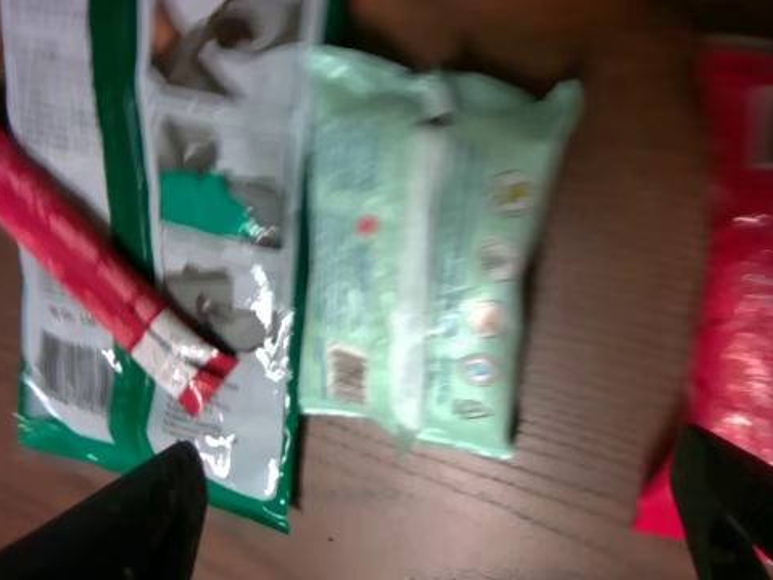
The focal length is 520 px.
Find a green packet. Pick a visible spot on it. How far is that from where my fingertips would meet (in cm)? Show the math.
Where the fingertips would meet: pixel (424, 479), depth ≈ 9.5 cm
Green packet: pixel (438, 144), depth ≈ 15.0 cm
Forward = object depth - fingertip depth = 15.0 - 9.5 = 5.5 cm
Right of the fingertips ≈ 0.4 cm
Down from the fingertips ≈ -7.6 cm
Distance = √(forward² + right² + down²) = √(5.5² + 0.4² + (-7.6)²) = 9.4 cm
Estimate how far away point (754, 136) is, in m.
0.132
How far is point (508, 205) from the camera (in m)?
0.145
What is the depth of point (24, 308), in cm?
22.2
